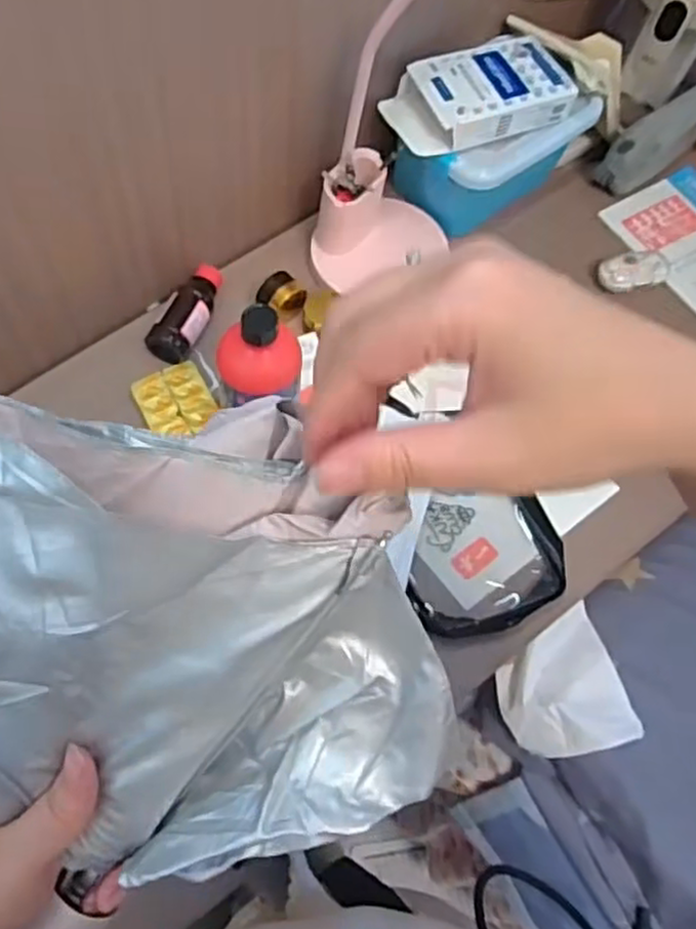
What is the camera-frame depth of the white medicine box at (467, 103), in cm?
71.0
